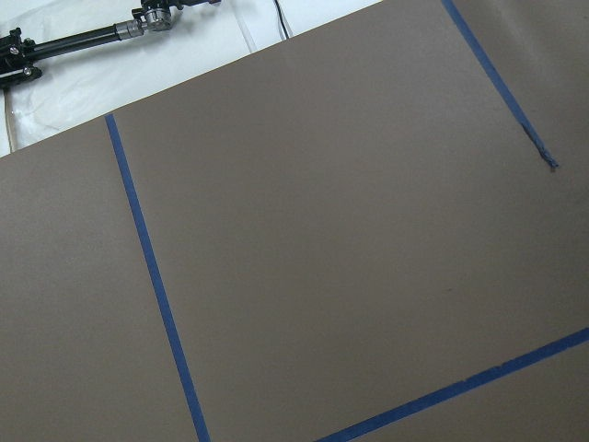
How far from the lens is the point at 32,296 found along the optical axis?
0.44 metres

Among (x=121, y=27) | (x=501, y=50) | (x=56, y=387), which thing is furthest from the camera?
(x=121, y=27)

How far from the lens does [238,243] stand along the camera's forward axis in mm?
431

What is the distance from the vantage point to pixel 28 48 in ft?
1.95

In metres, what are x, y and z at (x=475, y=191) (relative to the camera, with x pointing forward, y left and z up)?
(0.419, -0.177, 0.032)

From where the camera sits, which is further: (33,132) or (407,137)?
(33,132)

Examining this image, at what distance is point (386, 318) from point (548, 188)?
20.2cm

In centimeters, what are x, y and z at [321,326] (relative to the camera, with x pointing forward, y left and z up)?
(40.1, -2.5, -9.6)

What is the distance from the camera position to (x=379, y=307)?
40.0 cm

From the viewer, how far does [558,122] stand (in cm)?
42.9

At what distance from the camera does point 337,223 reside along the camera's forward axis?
42.6 centimetres

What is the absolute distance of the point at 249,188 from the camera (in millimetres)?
445

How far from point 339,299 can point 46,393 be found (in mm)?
296

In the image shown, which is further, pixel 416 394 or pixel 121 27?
pixel 121 27

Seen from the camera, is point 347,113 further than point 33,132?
No

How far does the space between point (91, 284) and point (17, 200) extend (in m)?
0.14

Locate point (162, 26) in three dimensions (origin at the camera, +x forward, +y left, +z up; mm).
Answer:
(592, 183, 273)

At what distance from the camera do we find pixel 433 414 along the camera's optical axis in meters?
0.37

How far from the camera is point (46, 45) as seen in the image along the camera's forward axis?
0.60 m

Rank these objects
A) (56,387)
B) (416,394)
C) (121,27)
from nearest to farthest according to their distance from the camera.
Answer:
(416,394) → (56,387) → (121,27)

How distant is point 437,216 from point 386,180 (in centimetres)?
6.2

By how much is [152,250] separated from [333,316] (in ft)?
0.64

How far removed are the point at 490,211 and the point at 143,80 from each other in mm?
477
